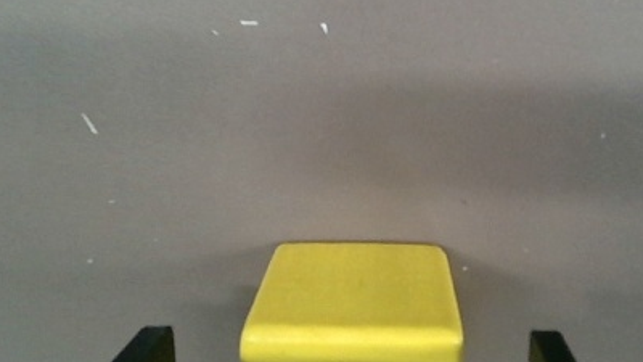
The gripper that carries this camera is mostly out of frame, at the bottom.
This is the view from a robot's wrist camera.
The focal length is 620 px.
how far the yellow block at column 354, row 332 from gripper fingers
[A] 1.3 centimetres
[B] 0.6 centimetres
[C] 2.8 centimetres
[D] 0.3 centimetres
C
